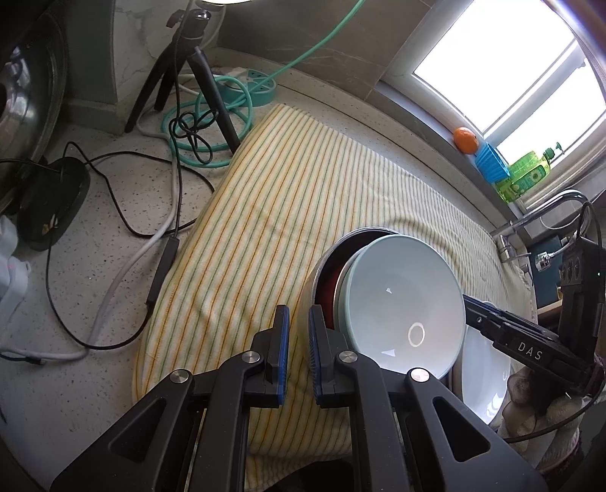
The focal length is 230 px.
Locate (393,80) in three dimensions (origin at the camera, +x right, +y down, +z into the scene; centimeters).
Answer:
(23.2, -42.2, 42.4)

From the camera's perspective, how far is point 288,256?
22.1 centimetres

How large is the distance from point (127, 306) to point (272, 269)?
0.148 meters

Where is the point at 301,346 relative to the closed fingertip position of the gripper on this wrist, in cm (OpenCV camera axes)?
(0.2, 4.7, 5.8)

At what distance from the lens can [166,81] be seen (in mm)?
203

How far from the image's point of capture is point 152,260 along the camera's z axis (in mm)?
199

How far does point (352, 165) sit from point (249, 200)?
0.168 m

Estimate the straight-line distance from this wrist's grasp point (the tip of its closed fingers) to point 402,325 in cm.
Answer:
7.5

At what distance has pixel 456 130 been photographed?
0.424 meters

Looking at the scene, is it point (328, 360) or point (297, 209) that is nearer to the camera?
point (328, 360)

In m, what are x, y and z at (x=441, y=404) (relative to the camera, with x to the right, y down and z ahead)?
(0.045, 0.049, 0.052)

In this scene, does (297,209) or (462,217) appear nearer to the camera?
(297,209)

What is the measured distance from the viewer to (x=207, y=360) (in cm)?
16.0

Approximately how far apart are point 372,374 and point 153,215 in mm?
248

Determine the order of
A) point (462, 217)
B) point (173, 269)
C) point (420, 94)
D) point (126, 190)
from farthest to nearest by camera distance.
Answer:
point (420, 94) > point (462, 217) > point (126, 190) > point (173, 269)

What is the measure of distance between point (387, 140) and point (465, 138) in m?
0.207

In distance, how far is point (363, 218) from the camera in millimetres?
273

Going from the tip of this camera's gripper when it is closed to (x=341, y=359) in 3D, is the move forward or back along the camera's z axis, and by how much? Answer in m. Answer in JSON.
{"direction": "back", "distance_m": 0.054}

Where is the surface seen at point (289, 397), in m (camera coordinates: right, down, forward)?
(-0.008, 0.125, 0.171)

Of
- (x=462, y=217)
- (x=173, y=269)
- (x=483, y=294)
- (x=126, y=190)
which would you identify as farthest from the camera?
(x=462, y=217)

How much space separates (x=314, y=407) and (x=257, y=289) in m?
0.119

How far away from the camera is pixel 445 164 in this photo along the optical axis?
46.0cm

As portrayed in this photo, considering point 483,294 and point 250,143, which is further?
point 483,294

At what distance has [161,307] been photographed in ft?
0.524

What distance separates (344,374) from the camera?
0.073 meters

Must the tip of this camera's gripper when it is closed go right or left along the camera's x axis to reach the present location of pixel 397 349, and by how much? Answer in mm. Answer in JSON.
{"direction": "right", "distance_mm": 65}

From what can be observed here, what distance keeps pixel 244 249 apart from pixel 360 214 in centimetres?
14.8
